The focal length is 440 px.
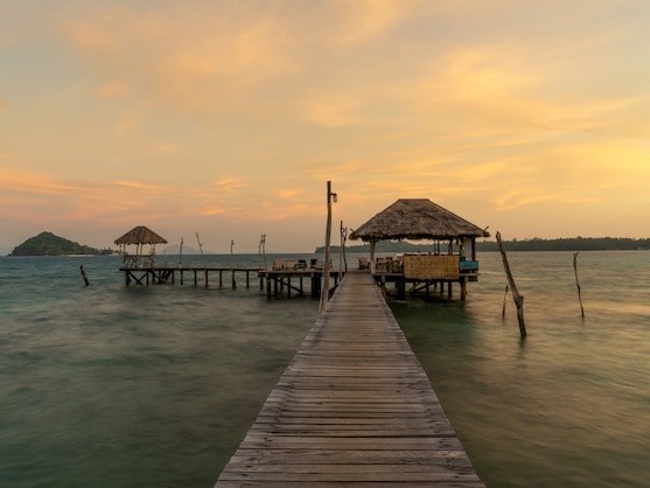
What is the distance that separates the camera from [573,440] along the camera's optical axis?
7817 mm

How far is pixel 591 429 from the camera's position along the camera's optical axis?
8.38 m

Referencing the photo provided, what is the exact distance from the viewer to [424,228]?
80.9ft

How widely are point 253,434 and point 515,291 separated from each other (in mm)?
14920

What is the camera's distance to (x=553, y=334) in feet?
60.1

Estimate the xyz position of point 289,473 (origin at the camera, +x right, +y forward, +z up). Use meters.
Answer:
(-0.29, 3.66, -1.92)

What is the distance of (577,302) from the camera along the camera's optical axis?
96.7 ft

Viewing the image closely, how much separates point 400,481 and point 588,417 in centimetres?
749

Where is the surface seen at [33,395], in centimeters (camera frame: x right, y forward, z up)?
(-762, 1141, -395)

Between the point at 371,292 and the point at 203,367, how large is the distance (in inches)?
278

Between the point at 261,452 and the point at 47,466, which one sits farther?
the point at 47,466

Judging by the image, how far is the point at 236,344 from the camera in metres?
17.0

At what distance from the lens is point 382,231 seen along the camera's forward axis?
24987 millimetres

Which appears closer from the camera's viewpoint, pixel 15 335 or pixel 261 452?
pixel 261 452

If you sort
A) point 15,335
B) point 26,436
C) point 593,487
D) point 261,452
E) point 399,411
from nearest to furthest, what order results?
1. point 261,452
2. point 399,411
3. point 593,487
4. point 26,436
5. point 15,335

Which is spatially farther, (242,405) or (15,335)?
(15,335)

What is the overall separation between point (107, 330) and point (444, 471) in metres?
20.7

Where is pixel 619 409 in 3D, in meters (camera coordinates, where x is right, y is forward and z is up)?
(6.51, 9.63, -3.66)

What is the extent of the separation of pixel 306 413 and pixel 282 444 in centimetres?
79

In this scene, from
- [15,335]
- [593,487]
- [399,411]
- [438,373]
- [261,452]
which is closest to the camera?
[261,452]

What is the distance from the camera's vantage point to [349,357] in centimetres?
748

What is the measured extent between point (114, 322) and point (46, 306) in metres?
12.0

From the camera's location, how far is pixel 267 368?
13451 millimetres
